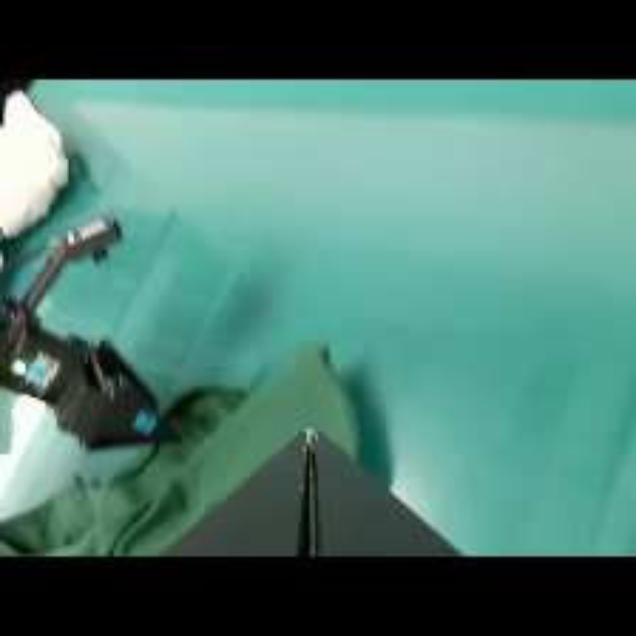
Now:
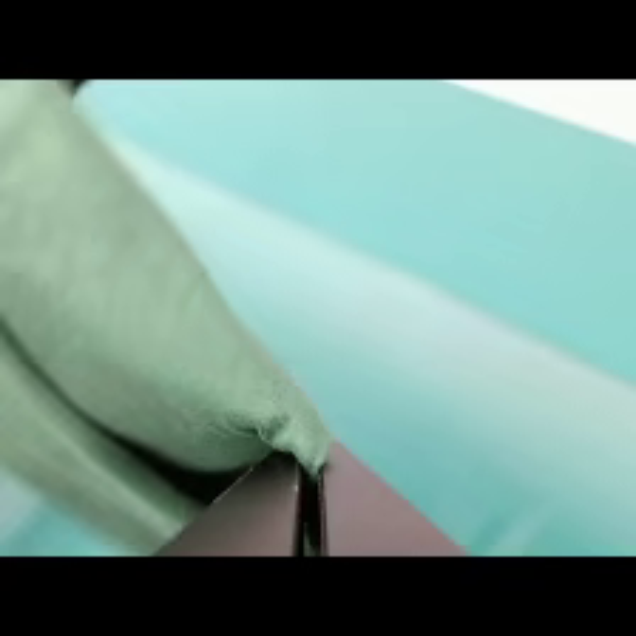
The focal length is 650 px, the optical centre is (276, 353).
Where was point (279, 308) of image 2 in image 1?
[269, 172]
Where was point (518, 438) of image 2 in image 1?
[563, 209]
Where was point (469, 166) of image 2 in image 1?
out of view
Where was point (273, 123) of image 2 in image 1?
out of view
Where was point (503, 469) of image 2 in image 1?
[554, 249]
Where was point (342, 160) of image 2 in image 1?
out of view
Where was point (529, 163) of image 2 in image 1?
out of view
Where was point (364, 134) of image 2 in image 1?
out of view
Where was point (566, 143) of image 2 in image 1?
out of view
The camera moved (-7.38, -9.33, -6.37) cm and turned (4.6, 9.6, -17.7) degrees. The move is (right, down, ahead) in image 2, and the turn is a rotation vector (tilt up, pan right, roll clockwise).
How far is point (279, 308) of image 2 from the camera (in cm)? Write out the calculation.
In image 1: (269, 172)
Lens distortion: small
Without the rotation = (269, 172) rotated by (-4.6, -9.6, 17.7) degrees = (209, 215)
Disparity in y = 215 - 308 = -93 px
Pixels from centre = 215 - 353 = -138 px
Depth = (focal length * move down - pixels from centre * move ahead) / disparity = (650 * (-9.33) - (-138) * (-6.37)) / (-93) = (-6064.5 - 879.06) / (-93) = -6943.56 / (-93) = 74.7 cm
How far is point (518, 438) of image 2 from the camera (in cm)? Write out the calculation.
In image 1: (563, 209)
Lens distortion: small
Without the rotation = (563, 209) rotated by (-4.6, -9.6, 17.7) degrees = (460, 340)
Disparity in y = 340 - 438 = -98 px
Pixels from centre = 340 - 353 = -13 px
Depth = (focal length * move down - pixels from centre * move ahead) / disparity = (650 * (-9.33) - (-13) * (-6.37)) / (-98) = (-6064.5 - 82.81) / (-98) = -6147.31 / (-98) = 62.7 cm
